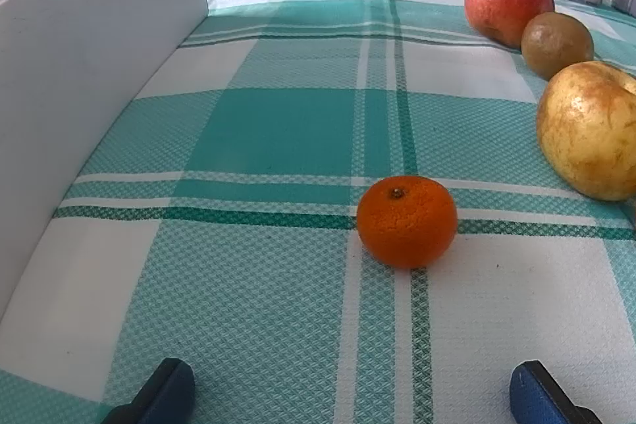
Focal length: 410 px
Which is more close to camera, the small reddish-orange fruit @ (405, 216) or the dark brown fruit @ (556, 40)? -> small reddish-orange fruit
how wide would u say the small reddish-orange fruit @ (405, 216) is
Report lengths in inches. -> 1.3
